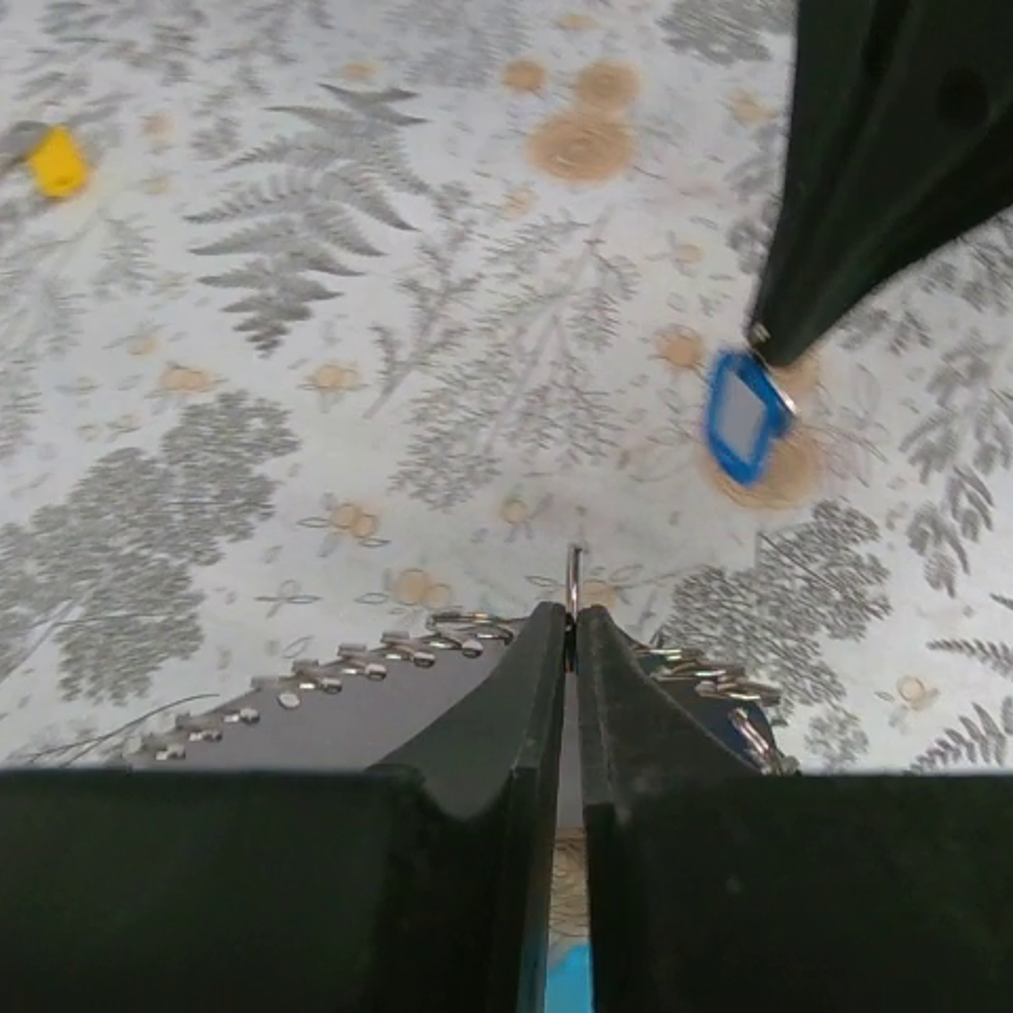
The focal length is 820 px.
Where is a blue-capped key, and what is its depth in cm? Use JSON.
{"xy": [748, 412], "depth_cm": 20.1}
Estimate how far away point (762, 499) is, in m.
0.280
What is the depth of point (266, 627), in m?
0.266
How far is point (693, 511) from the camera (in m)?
0.279
